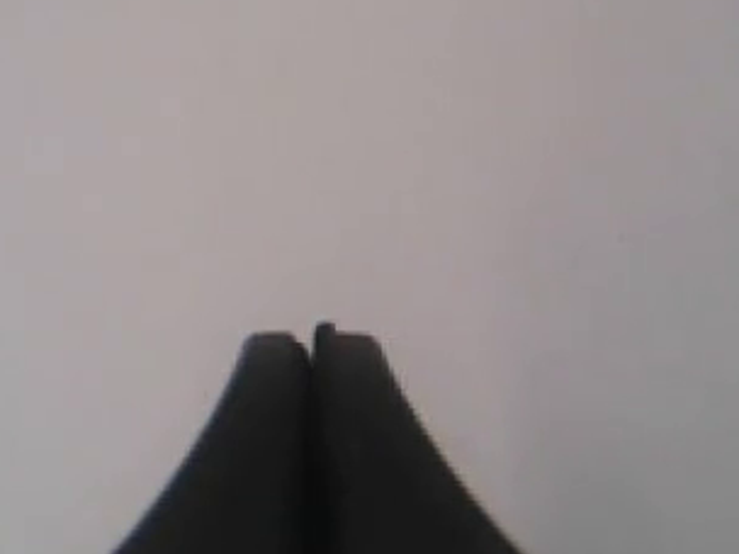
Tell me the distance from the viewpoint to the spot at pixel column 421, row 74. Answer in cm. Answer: 32 cm.
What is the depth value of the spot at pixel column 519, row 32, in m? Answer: That's 0.33 m.
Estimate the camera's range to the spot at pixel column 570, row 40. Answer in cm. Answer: 33 cm or so.
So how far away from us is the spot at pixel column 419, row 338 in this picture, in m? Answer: The depth is 0.27 m.
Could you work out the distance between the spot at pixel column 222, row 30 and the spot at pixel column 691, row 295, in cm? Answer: Around 15 cm.
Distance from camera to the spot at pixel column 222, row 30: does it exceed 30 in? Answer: No
